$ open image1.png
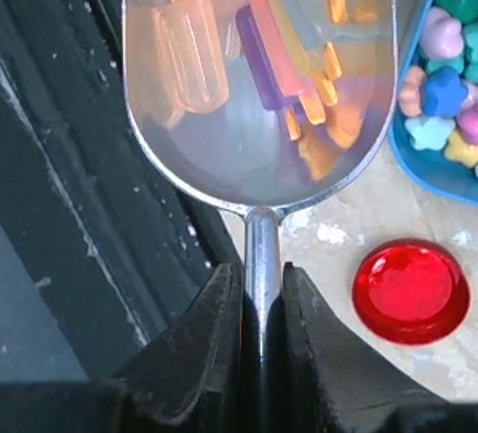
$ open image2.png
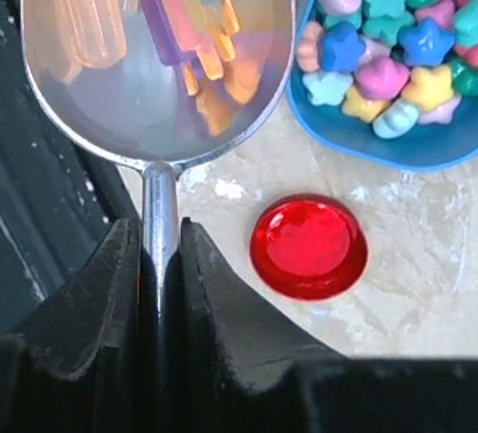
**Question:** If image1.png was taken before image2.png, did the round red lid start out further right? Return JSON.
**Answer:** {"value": "yes"}

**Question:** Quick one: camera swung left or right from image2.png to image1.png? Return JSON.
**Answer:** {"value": "left"}

